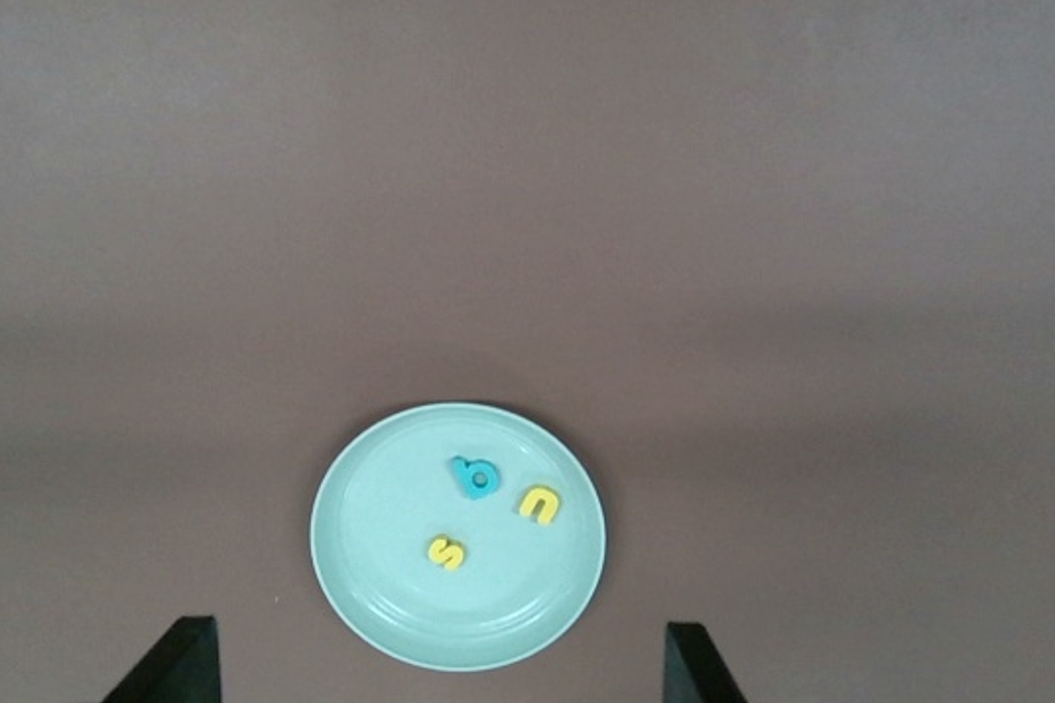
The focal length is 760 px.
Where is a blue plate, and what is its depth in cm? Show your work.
Position in the image: (447, 579)
Endpoints: (311, 537), (605, 537)
Size in the image = 605 - 311 = 294 px
Real size ≈ 19.6 cm
Depth = focal length × real size / size in the image = 760 × 19.6 / 294 = 50.7 cm
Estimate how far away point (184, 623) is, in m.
0.14
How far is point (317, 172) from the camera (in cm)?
47.5
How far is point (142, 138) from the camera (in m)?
0.47
